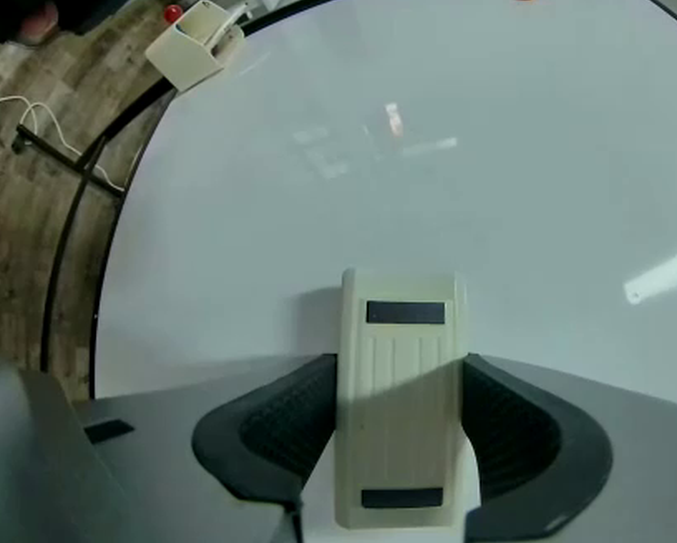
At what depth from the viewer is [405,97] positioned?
148mm

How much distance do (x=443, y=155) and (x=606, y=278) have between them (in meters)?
0.110

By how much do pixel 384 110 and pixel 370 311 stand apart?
141 millimetres

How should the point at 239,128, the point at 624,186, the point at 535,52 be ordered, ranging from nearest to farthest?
the point at 624,186 < the point at 535,52 < the point at 239,128

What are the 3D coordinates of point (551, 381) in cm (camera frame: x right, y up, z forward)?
(9.6, -5.8, 8.9)

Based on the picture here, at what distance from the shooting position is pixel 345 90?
175mm

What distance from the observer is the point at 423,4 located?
0.180 m

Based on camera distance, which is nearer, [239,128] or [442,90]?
[442,90]

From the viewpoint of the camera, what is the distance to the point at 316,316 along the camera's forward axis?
5.30 inches

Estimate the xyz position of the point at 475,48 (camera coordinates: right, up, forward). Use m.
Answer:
(0.103, 0.184, 0.135)

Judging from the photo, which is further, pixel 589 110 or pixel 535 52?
pixel 535 52

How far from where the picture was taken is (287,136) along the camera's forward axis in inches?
7.24

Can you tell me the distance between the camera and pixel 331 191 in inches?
5.95

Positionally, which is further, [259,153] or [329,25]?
[329,25]

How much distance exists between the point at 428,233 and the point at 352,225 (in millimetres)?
43

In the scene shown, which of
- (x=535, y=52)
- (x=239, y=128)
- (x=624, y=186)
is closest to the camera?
(x=624, y=186)

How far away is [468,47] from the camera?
138 mm

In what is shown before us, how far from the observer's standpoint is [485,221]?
10.7cm

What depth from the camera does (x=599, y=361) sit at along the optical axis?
2.80 inches

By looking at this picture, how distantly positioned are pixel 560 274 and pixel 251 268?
172 millimetres

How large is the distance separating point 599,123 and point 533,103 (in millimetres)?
47

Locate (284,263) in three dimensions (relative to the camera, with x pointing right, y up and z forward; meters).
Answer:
(-0.032, 0.005, 0.151)

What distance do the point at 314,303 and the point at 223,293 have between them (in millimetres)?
70
